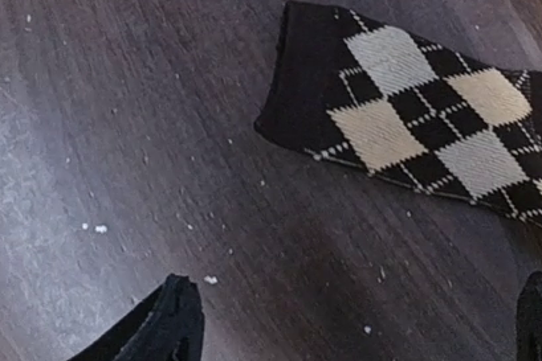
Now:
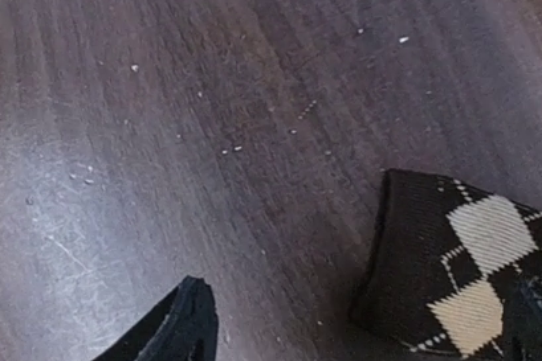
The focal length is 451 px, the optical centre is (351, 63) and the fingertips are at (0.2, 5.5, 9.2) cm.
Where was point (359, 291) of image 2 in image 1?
[264, 106]
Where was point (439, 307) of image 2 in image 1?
[338, 115]
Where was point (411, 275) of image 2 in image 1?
[311, 87]
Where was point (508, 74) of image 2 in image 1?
out of view
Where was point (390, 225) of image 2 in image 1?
[289, 46]
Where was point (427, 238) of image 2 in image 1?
[325, 55]
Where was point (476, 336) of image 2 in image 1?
[381, 153]
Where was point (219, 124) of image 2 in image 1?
out of view
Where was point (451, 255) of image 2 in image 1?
[349, 73]
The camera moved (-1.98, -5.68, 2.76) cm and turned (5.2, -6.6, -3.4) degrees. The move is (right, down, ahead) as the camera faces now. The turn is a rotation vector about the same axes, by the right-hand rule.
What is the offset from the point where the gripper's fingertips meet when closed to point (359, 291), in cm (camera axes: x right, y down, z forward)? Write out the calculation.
Same point in image 1: (264, 106)
Lens distortion: too large to triangulate
Depth by eye ≈ 16.9 cm
Right of the camera ≈ 0.3 cm
Down from the camera ≈ 9.4 cm
Offset = (right, down, depth) - fingertips = (0.3, 9.4, 16.9) - (0.2, 5.5, 9.2) = (0.1, 3.9, 7.7) cm
Between the fingers? no
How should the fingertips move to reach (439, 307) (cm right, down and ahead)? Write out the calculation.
Same point in image 1: (338, 115)
Lens distortion: too large to triangulate
Depth by eye ≈ 15.9 cm
Right of the camera ≈ 3.5 cm
Down from the camera ≈ 9.7 cm
Offset = (right, down, depth) - fingertips = (3.5, 9.7, 15.9) - (0.2, 5.5, 9.2) = (3.3, 4.2, 6.7) cm
Between the fingers? no
